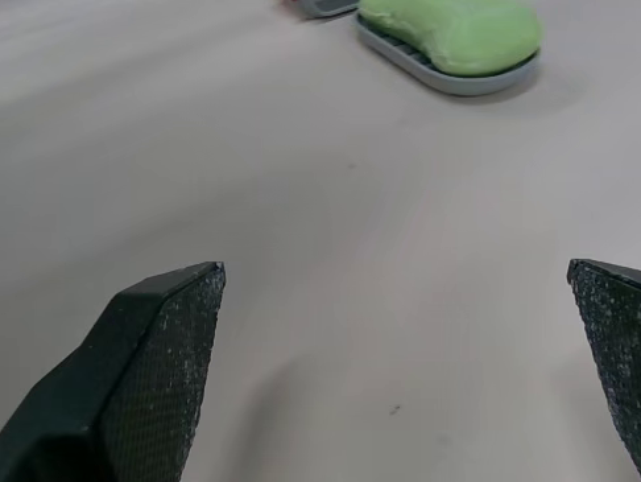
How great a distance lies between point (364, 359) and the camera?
124 millimetres

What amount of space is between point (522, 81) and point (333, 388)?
0.165 m

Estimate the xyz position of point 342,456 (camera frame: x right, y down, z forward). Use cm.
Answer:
(0.5, 4.7, 10.9)

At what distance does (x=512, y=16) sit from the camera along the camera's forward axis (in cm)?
20.3

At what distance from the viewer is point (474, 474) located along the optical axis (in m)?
0.102

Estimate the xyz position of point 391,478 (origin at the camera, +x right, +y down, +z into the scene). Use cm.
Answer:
(1.5, 4.9, 10.4)

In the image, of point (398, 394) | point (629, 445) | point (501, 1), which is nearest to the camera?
point (629, 445)

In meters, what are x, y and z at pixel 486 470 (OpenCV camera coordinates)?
(0.034, 0.047, 0.101)

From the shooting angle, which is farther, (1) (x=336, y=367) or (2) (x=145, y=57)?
(2) (x=145, y=57)

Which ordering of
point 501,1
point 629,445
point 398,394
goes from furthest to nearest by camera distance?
1. point 501,1
2. point 398,394
3. point 629,445

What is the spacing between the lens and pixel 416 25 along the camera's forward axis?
0.218m

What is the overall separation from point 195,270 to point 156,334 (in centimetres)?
2.6

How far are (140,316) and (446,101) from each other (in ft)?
0.571

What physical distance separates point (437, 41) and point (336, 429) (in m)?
0.164

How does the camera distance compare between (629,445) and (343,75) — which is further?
(343,75)

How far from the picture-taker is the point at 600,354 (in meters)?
0.089

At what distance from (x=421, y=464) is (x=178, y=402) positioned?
55 millimetres

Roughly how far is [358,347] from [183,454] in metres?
0.056

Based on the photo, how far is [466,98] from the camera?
21.0 cm

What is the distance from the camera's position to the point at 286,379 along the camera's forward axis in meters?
0.123

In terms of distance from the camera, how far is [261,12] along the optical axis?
28.9 cm

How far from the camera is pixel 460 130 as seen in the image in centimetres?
19.4
